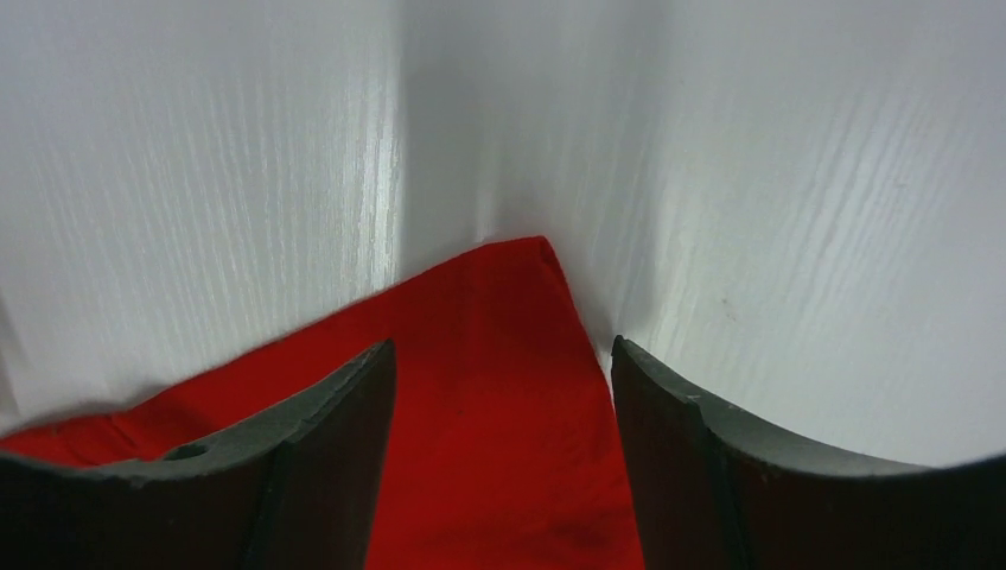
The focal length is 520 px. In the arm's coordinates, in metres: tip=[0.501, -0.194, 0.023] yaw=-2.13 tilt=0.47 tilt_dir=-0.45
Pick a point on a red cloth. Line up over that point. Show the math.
Red cloth: at (504, 486)
Spot straight below the gripper: (505, 345)
Gap right in the image: about 0.000 m
Gap up in the image: about -0.057 m
Image right, in the arm's axes = (cos(yaw), sin(yaw)) = (cos(-2.13), sin(-2.13)) = (-0.531, -0.848)
Image up, in the arm's axes = (-sin(yaw), cos(yaw)) = (0.848, -0.531)
Move = gap right * image right + gap up * image up = 0.000 * (-0.531, -0.848) + (-0.057) * (0.848, -0.531) = (-0.048, 0.030) m
Goal = tip + move = (0.501, -0.194) + (-0.048, 0.030) = (0.453, -0.164) m
Length of the move = sqrt((-0.048)^2 + 0.030^2) = 0.057 m
Lined up before moving (within 0.02 m)? 0.057 >= 0.02, so no
